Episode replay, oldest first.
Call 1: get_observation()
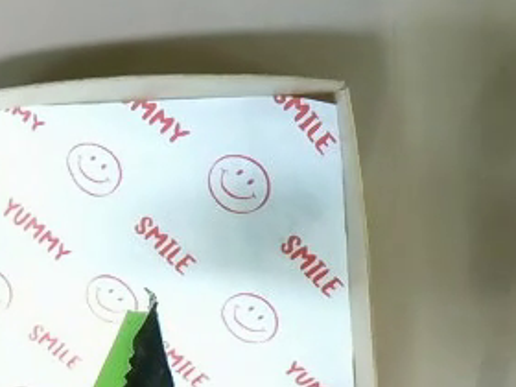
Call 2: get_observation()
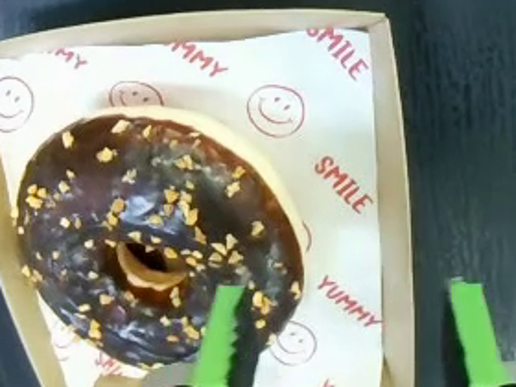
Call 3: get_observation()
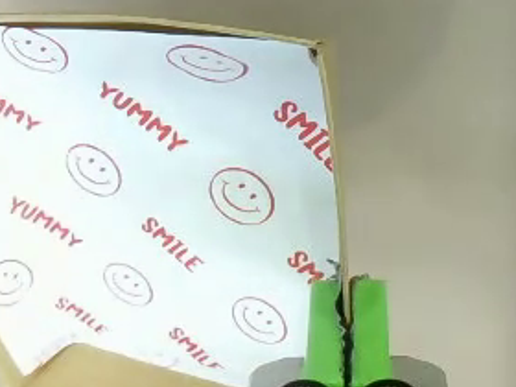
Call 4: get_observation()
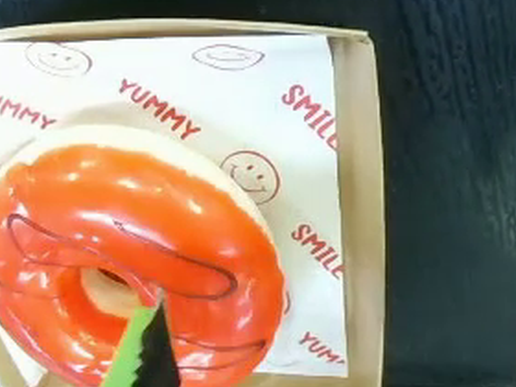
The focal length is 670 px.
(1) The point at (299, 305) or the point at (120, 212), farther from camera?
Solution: The point at (299, 305).
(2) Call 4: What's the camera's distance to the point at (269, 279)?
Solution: 15.1 centimetres.
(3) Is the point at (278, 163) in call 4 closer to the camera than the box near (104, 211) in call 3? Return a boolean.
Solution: True
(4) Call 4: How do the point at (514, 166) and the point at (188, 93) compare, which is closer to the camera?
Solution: The point at (188, 93).
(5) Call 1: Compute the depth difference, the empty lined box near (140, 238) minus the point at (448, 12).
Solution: 4.6 centimetres.
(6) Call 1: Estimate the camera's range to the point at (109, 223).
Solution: 20.2 centimetres.
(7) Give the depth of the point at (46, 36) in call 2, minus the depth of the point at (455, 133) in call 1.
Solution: 3.3 centimetres.
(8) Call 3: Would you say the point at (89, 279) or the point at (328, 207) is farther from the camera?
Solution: The point at (89, 279).
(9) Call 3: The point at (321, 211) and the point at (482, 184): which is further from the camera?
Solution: The point at (482, 184).
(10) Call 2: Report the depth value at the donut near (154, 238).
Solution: 19.0 centimetres.
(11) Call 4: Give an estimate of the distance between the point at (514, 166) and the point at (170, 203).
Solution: 9.7 centimetres.
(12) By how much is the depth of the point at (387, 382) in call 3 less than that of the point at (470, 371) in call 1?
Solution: 8.1 centimetres.
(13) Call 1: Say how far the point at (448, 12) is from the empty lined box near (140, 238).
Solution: 11.1 centimetres.
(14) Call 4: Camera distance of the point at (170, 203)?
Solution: 14.0 centimetres.
